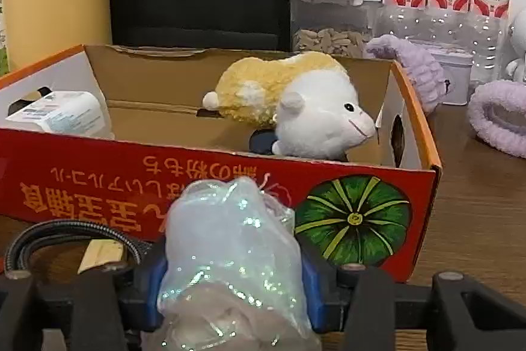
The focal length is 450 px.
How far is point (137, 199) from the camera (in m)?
0.235
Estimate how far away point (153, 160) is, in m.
0.221
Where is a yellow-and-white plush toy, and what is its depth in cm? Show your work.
Location: (249, 90)
Opposite edges: (222, 115), (315, 51)
Span in the image = sqrt((315 - 222)^2 + (115 - 51)^2) = 113 px
Physical span: about 8.4 cm
Distance = focal length * physical span / span in the image = 450 * 8.4 / 113 = 33.5 cm
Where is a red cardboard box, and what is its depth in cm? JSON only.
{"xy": [365, 210], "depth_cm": 20.5}
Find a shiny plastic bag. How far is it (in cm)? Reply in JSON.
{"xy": [232, 302], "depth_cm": 9.6}
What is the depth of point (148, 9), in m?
0.582
